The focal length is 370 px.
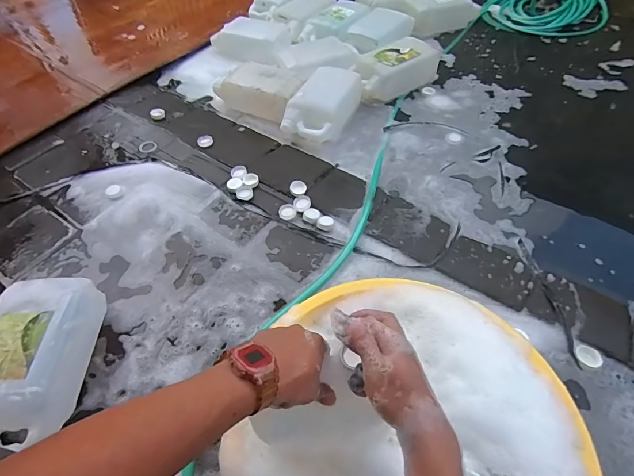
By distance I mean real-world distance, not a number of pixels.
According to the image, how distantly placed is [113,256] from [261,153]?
1.689ft

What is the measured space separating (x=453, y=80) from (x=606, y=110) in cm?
55.7

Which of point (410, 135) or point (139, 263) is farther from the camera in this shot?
point (410, 135)

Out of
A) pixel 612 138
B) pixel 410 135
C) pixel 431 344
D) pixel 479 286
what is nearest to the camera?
pixel 431 344

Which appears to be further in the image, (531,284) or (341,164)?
(341,164)

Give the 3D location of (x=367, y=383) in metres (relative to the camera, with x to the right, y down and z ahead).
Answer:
(0.052, 0.148, 0.374)

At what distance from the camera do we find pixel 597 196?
1.437 meters

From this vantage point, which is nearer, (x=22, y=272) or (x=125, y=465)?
(x=125, y=465)

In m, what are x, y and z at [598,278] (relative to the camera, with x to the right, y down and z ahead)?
(0.665, 0.096, 0.880)

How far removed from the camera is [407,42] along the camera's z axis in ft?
4.665

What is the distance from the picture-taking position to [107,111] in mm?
1333

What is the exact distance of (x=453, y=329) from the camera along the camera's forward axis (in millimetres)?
583

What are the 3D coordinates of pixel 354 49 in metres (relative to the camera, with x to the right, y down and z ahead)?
(0.146, -0.733, 1.425)

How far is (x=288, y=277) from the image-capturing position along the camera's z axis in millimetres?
871

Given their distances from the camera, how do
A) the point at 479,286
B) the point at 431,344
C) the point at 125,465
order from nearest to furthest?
the point at 125,465
the point at 431,344
the point at 479,286

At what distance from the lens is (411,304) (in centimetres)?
62.2

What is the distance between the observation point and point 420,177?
1097mm

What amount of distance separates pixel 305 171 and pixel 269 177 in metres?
0.111

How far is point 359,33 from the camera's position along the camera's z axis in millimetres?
1528

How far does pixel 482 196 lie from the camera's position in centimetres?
105.4

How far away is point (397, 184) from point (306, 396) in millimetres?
809

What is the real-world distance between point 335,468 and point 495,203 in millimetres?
832

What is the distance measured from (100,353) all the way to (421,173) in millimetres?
953
